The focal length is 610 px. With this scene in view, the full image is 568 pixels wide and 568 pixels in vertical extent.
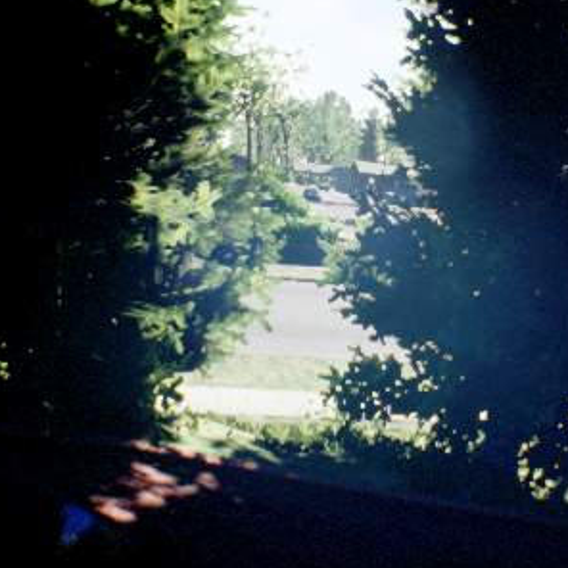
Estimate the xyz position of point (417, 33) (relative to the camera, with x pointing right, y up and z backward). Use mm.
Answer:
(1594, 2991, -6826)

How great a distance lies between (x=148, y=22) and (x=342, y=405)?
16.6 feet

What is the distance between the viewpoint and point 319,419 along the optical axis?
32.5ft

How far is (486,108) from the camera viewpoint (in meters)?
6.50

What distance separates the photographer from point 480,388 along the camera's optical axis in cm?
699

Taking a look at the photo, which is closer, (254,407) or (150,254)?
(150,254)

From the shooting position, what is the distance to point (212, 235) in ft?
25.2

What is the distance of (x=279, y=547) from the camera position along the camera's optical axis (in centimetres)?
573

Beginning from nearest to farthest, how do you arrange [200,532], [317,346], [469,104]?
[200,532]
[469,104]
[317,346]

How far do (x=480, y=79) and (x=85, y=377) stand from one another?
5.20 m

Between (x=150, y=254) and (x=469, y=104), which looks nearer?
(x=150, y=254)

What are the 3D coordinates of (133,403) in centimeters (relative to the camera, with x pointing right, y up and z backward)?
(-138, -107, -626)

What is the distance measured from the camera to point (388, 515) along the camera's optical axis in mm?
6660

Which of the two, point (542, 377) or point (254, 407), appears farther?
point (254, 407)

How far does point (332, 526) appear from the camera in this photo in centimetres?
622

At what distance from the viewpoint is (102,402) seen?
257 inches

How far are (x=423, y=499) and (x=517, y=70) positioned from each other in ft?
16.1

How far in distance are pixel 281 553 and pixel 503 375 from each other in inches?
110

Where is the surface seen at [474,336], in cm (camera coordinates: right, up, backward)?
(209, -54, -670)

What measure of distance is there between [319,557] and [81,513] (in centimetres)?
331

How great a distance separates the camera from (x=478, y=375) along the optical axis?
6.88m

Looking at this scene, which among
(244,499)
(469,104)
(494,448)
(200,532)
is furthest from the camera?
(494,448)

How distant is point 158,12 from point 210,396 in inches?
243
